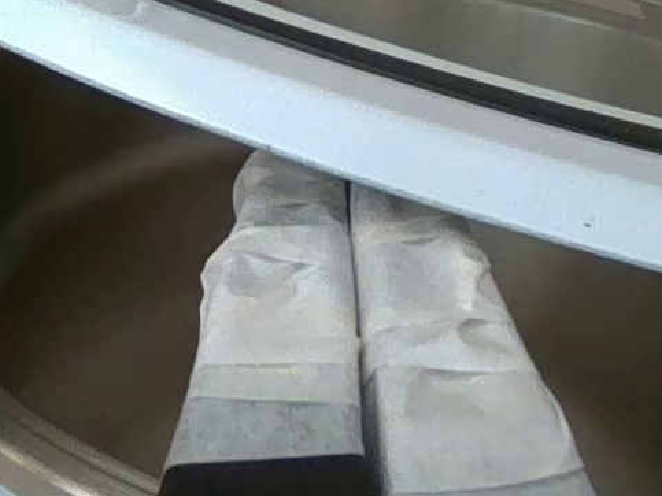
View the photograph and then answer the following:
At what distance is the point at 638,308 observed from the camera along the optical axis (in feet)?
1.071

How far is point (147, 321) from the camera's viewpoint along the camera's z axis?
0.343 metres

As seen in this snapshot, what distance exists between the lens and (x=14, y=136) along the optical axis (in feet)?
1.035

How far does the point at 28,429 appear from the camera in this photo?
0.154 metres

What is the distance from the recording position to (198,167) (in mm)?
394

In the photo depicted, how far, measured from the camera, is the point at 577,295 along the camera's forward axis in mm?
332
